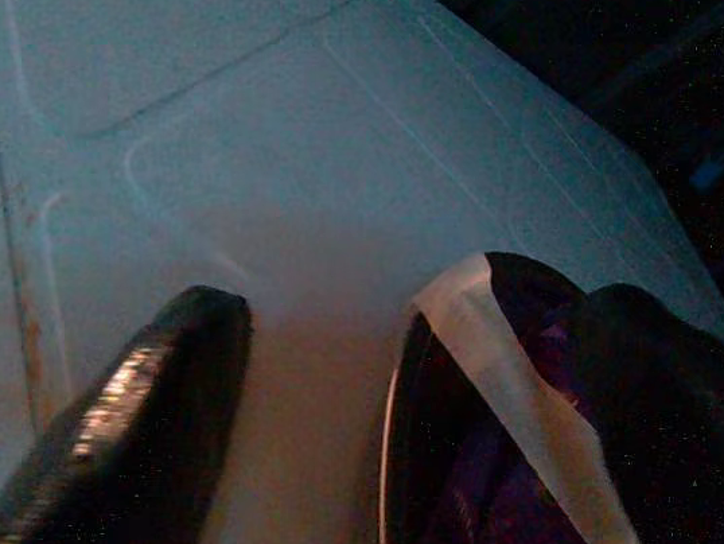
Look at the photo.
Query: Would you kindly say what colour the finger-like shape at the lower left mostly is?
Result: Mostly black, with a shiny patch
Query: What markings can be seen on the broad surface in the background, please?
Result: Thin, pale lines, some curved
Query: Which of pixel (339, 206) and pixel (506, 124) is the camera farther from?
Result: Pixel (506, 124)
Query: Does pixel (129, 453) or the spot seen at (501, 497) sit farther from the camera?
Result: The spot seen at (501, 497)
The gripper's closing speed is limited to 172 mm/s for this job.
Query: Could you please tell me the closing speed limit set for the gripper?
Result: 172 mm/s
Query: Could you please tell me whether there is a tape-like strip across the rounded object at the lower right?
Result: Yes, there is.
